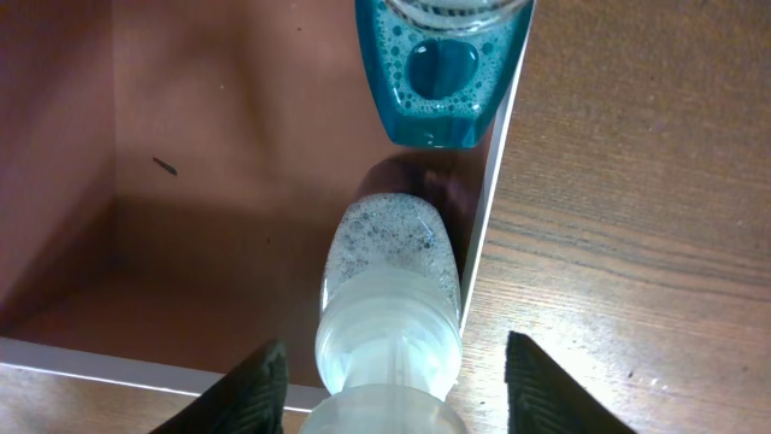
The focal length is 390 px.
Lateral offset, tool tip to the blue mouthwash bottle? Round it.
Right: 1 cm

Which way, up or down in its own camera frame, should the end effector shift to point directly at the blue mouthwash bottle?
Up

